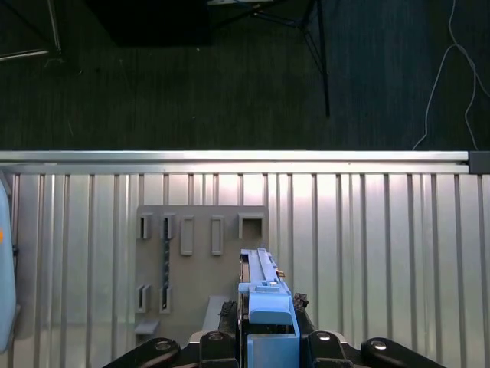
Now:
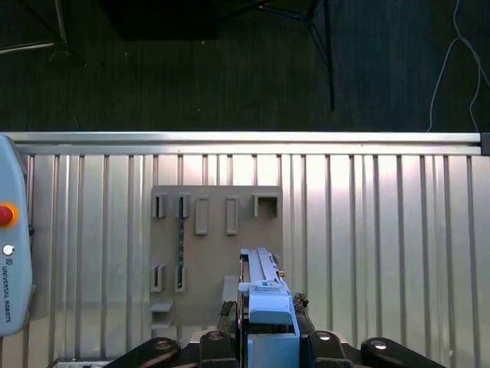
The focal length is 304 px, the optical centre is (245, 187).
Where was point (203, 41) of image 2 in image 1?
[198, 48]
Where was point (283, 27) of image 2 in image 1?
[278, 33]
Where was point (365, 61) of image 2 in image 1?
[360, 68]
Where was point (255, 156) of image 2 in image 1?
[241, 176]
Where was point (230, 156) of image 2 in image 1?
[216, 175]
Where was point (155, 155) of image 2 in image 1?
[141, 174]
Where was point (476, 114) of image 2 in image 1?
[471, 121]
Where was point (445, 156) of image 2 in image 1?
[432, 174]
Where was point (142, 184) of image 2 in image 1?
[127, 204]
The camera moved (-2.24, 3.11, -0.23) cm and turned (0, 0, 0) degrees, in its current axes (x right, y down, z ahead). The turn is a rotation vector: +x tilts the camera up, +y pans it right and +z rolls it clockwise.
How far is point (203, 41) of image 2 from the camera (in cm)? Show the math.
In image 1: (198, 48)
Lens distortion: small
Corrected for the turn = (198, 48) rotated by (0, 0, 0) degrees = (198, 48)
Disparity in y = 48 - 41 = 7 px, too small to triangulate
Depth by eye ≈ 132.8 cm
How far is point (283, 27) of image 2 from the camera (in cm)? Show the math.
In image 1: (278, 33)
Lens distortion: small
Corrected for the turn = (278, 33) rotated by (0, 0, 0) degrees = (278, 33)
Disparity in y = 33 - 27 = 6 px, too small to triangulate
Depth by eye ≈ 133.6 cm
